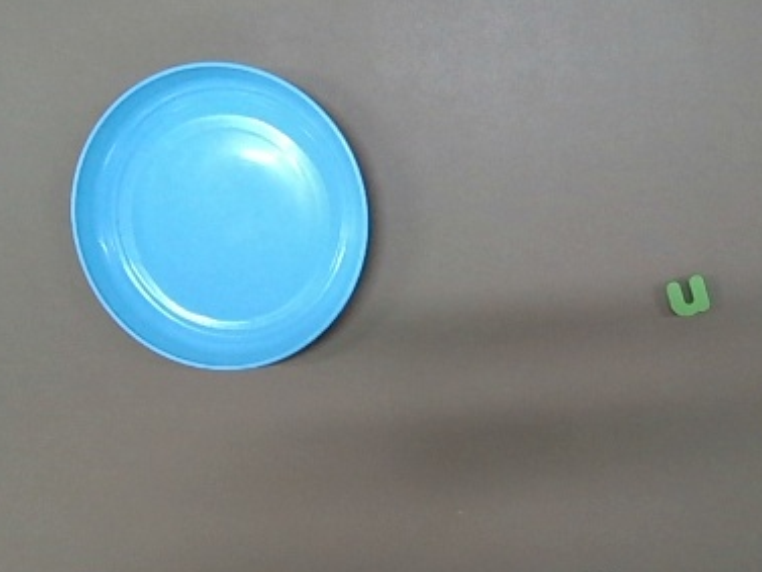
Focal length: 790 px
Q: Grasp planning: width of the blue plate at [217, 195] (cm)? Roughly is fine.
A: 20 centimetres, roughly.
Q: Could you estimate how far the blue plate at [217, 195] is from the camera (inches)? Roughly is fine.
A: It's 21 inches away.
